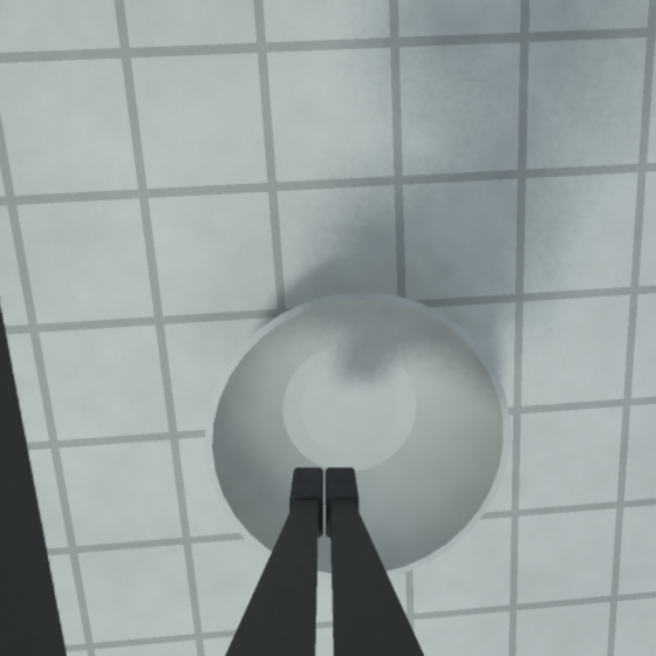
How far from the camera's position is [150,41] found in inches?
7.65

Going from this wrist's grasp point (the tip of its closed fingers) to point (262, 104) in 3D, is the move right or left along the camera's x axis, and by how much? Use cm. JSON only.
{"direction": "left", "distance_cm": 2.8}

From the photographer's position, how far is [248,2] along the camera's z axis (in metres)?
0.194

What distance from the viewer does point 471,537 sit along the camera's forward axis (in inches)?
9.65

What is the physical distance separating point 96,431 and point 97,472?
2.2 centimetres

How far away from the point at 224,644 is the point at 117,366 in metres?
0.167

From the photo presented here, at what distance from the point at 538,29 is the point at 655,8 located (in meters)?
0.054

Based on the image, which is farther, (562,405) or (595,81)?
(562,405)

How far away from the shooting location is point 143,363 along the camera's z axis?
21.9 centimetres

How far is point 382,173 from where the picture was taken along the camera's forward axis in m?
0.209

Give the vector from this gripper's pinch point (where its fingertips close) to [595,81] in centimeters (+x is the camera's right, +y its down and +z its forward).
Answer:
(12.5, -16.9, 5.0)

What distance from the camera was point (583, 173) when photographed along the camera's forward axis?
21.4 cm

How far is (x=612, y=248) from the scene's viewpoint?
0.221 meters

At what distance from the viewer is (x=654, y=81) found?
0.682 ft

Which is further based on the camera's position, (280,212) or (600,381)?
(600,381)

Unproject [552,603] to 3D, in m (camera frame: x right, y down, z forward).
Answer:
(0.128, 0.157, 0.255)

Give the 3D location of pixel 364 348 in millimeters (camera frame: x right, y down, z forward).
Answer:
(18, 10, 218)

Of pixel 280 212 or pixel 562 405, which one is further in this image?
pixel 562 405

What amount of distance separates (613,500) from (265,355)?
20.8cm

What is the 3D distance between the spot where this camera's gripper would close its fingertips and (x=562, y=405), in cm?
14.7

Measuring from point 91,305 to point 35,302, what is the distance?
0.085 ft

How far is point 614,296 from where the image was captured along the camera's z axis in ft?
0.739

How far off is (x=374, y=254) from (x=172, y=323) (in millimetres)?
103

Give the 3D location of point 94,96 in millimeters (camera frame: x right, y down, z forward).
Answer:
(-103, -102, 197)
